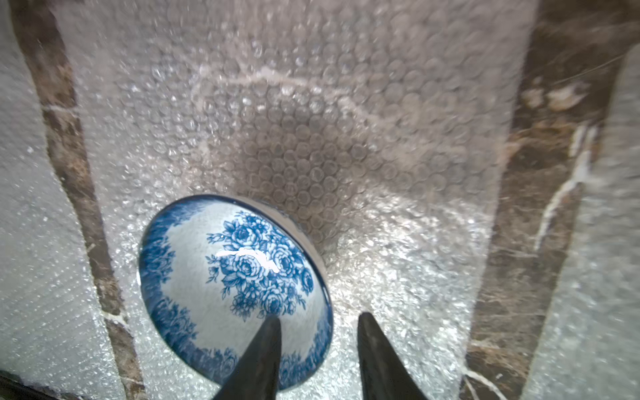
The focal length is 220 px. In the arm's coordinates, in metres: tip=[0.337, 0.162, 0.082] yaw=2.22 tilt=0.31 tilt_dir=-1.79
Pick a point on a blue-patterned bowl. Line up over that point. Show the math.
Blue-patterned bowl: pixel (232, 265)
Where the gripper would land: (340, 248)
Gap right in the picture ≈ -0.080 m
Gap up in the picture ≈ -0.013 m
Picture right, in the arm's axes = (cos(yaw), sin(yaw)) = (cos(2.22), sin(2.22)) = (-0.605, 0.797)
Picture up, in the arm's axes = (-sin(yaw), cos(yaw)) = (-0.797, -0.605)
Move = gap right · picture right + gap up · picture up = -0.080 · (-0.605, 0.797) + (-0.013) · (-0.797, -0.605) = (0.059, -0.056) m
New position = tip + move = (0.337, 0.162) + (0.059, -0.056) = (0.396, 0.106) m
Distance to move = √(0.059² + (-0.056)²) = 0.081 m
Lined up already (within 0.02 m)? 0.081 ≥ 0.02, so no
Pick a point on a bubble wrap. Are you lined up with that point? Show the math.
Bubble wrap: pixel (336, 110)
Where the gripper would land: (340, 248)
Gap right in the picture ≈ -0.005 m
Gap up in the picture ≈ 0.089 m
Picture right, in the arm's axes = (cos(yaw), sin(yaw)) = (cos(2.22), sin(2.22)) = (-0.605, 0.797)
Picture up, in the arm's axes = (-sin(yaw), cos(yaw)) = (-0.797, -0.605)
Move = gap right · picture right + gap up · picture up = -0.005 · (-0.605, 0.797) + 0.089 · (-0.797, -0.605) = (-0.068, -0.058) m
New position = tip + move = (0.337, 0.162) + (-0.068, -0.058) = (0.269, 0.104) m
Distance to move = √((-0.068)² + (-0.058)²) = 0.089 m
Lined up (within 0.02 m)? 0.089 ≥ 0.02, so no
